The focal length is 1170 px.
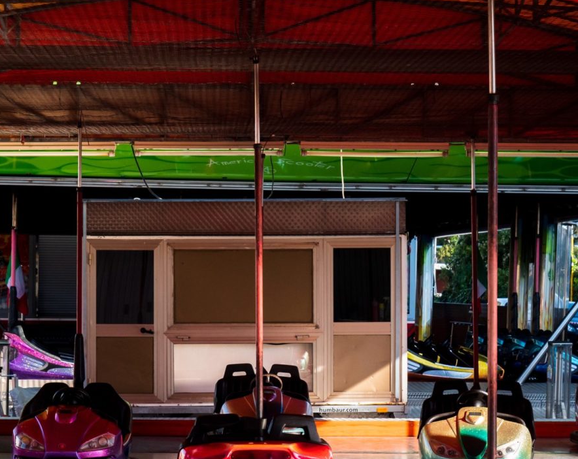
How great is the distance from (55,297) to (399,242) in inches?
557

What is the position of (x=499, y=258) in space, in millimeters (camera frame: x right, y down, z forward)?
(7088, 973, 39733)

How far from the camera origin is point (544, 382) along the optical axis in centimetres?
1985

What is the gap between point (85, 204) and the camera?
12637 mm

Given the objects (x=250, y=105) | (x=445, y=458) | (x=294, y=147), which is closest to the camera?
(x=445, y=458)

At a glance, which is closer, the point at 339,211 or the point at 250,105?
the point at 250,105

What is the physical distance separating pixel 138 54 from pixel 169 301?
12.6 feet

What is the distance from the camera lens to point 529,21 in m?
9.85

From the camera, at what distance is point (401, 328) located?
12.4 m

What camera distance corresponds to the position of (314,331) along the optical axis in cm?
1249

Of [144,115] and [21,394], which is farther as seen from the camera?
[21,394]

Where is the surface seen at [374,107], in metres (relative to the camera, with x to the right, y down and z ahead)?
(0.82, -1.17, 11.31)

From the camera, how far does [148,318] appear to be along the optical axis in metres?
12.4

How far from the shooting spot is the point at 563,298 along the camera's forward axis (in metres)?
22.8

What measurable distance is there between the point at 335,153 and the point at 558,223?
9.62m

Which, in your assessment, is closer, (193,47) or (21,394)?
(193,47)

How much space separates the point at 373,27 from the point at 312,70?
2.05ft

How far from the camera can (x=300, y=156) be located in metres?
17.6

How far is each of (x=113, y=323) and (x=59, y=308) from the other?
13.2 m

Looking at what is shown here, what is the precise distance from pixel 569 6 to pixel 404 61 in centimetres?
185

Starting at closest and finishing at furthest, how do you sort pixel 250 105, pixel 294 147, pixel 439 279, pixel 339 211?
pixel 250 105
pixel 339 211
pixel 294 147
pixel 439 279

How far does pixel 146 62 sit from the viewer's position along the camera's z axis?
9.37 m

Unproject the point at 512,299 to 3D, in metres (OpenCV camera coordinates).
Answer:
(4.22, 1.32, 22.28)
